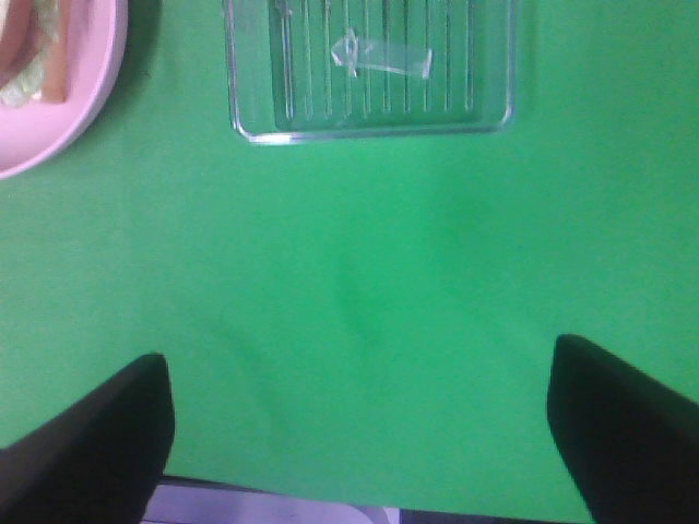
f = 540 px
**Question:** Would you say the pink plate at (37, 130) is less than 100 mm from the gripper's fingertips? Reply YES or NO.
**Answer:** NO.

